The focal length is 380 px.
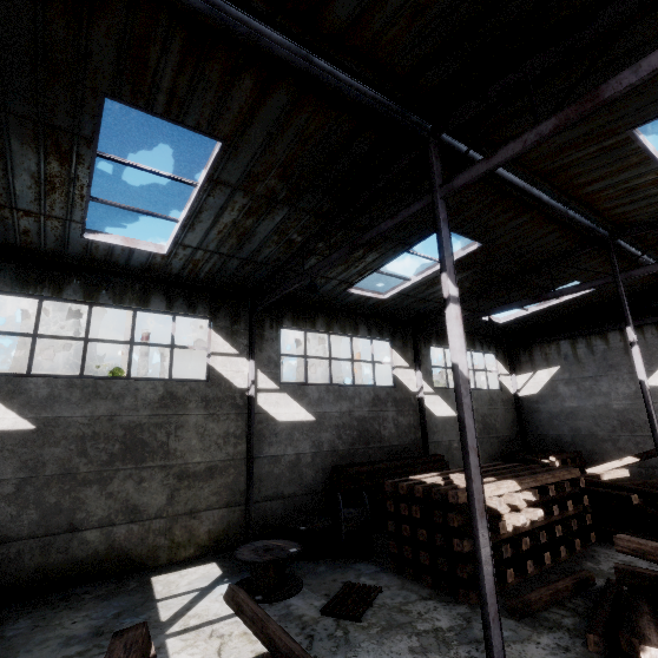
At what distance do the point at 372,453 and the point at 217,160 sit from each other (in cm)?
1160

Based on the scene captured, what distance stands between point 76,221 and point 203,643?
28.9 feet

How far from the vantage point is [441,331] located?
61.5 ft

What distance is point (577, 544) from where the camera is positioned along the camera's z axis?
383 inches

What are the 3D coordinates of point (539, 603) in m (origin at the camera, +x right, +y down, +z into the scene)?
(3.93, 5.12, 7.23)

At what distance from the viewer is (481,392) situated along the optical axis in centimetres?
1958

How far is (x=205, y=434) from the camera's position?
442 inches

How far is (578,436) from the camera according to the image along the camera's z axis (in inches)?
732

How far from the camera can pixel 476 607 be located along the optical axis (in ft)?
24.3

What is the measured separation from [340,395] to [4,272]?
10671mm

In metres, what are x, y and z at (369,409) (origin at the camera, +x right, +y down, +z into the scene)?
(1.60, 3.19, 15.05)

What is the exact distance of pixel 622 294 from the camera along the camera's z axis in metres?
10.9

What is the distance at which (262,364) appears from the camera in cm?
1276

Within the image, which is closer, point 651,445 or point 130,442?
point 130,442

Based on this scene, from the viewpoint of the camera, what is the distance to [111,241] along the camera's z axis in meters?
9.34

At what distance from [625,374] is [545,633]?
1491 cm

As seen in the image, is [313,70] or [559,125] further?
[313,70]

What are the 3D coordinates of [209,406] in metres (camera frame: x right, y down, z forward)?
(-3.64, 2.34, 11.45)

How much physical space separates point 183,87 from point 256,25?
1.54 m

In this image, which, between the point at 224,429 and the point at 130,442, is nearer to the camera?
the point at 130,442

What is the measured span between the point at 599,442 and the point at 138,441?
19.4 m

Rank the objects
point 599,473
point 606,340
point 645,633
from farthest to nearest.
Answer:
1. point 606,340
2. point 599,473
3. point 645,633

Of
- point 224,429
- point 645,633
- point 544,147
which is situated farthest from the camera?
point 224,429
